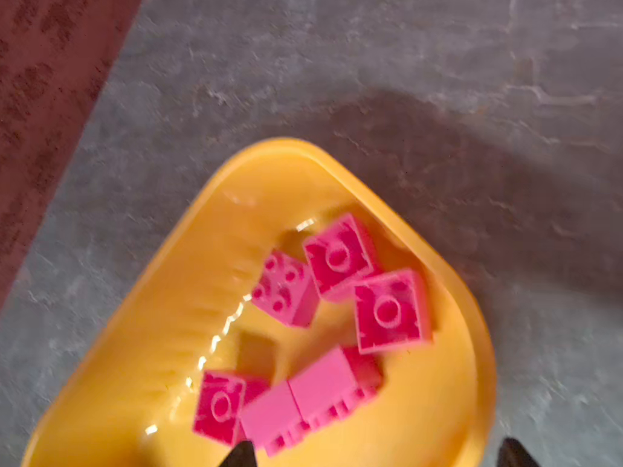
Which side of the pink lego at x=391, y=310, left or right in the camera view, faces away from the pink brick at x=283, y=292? Right
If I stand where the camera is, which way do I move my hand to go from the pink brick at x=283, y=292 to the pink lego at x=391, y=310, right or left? Right
